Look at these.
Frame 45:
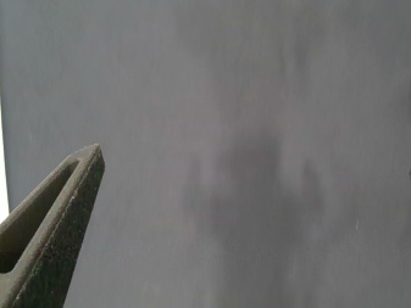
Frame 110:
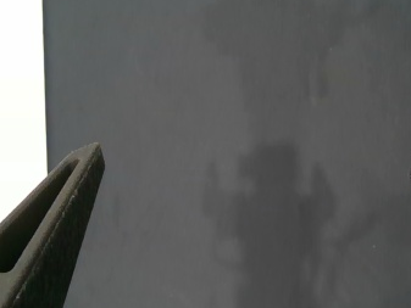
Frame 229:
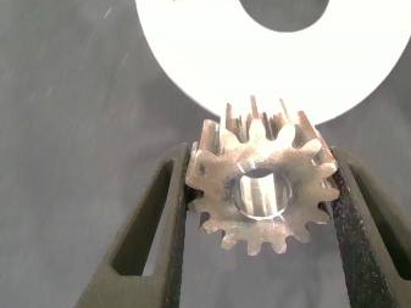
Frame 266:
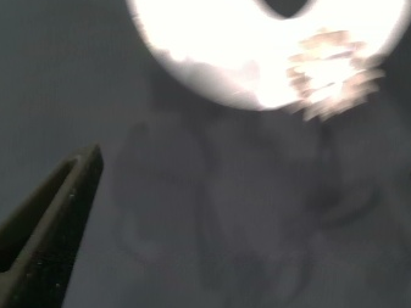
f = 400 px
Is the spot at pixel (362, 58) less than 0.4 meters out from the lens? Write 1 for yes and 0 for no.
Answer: 1
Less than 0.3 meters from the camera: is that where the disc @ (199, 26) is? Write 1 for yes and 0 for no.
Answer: 1
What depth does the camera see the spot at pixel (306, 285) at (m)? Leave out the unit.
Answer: 0.247
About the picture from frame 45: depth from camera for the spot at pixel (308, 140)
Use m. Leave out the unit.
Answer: 0.378
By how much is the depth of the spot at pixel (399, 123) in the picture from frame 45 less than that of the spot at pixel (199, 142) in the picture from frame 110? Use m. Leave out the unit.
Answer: 0.055
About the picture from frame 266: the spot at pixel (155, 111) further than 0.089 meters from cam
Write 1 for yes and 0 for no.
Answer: 1
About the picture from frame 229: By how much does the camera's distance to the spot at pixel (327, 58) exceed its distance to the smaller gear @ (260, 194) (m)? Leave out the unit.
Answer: 0.089
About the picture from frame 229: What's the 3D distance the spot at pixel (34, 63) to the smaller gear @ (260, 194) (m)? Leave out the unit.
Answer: 0.142
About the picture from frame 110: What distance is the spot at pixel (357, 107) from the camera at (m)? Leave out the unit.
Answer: 0.392
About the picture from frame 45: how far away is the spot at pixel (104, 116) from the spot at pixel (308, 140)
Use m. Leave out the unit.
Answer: 0.203
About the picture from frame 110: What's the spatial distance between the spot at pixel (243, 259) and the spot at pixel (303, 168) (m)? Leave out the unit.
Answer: 0.117
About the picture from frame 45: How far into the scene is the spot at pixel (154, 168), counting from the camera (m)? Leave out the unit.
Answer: 0.398
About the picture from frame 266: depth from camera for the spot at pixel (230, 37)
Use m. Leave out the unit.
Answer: 0.207
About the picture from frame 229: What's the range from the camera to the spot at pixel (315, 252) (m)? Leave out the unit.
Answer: 0.226
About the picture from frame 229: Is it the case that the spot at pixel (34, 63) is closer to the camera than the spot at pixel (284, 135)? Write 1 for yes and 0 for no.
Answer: 0
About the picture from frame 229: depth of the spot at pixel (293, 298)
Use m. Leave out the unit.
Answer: 0.230
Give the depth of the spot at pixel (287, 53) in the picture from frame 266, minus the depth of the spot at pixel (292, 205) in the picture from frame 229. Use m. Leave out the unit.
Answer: 0.105
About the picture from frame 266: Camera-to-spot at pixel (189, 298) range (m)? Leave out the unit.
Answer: 0.244
